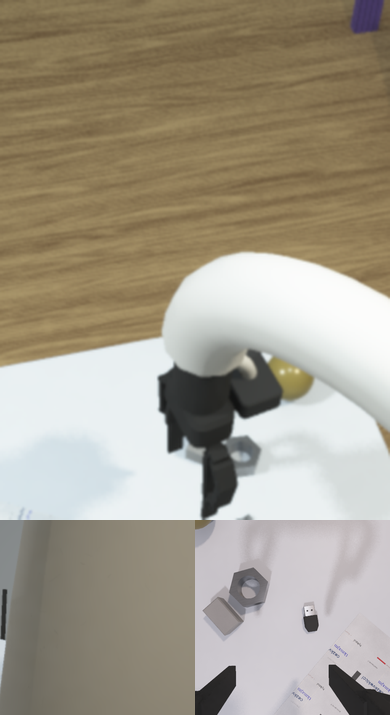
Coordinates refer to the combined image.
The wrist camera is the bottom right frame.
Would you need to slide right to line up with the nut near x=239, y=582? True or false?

False.

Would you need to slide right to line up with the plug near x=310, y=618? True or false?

True.

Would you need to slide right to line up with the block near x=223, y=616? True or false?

False.

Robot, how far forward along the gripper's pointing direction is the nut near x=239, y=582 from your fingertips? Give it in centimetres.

Still 6 centimetres.

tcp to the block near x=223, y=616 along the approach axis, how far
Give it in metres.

That'd be 0.05 metres.

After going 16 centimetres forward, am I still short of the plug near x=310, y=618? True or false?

False.

